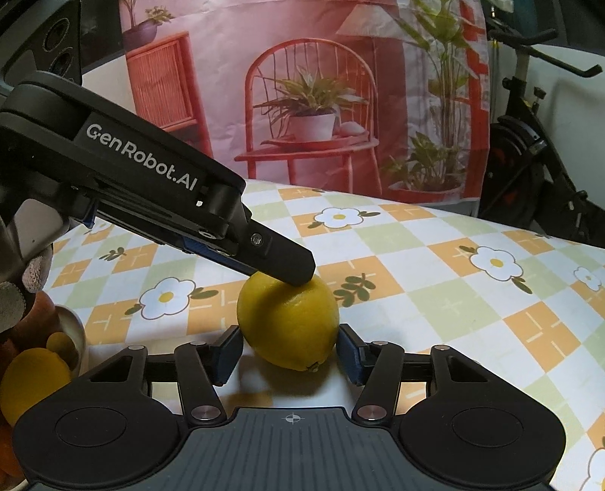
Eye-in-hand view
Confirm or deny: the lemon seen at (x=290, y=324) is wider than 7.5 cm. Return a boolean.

false

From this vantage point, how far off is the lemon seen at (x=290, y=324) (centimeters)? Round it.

approximately 12 cm

